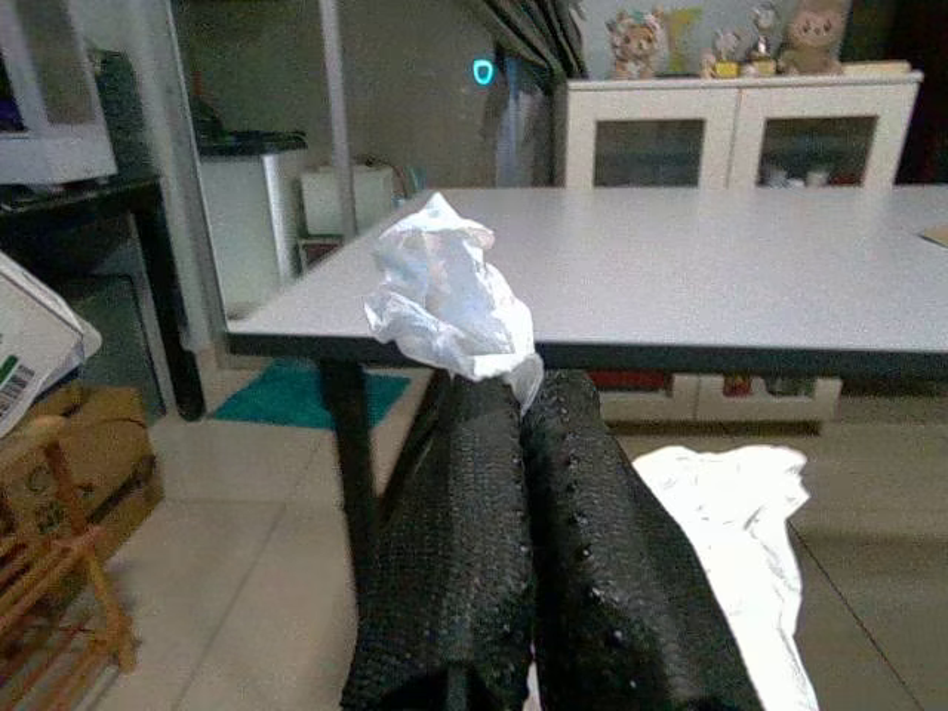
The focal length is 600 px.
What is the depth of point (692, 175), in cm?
130.5
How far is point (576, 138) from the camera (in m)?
1.263
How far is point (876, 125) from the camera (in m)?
1.242
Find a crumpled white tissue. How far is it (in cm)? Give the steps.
Position in the image: (445, 295)
Edges: (374, 250), (532, 329)
Span in the image = sqrt((532 - 374)^2 + (329 - 250)^2) = 177 px
True span ≈ 2.7 cm
Distance from the camera = focal length * true span / span in the image = 600 * 2.7 / 177 = 9.2 cm
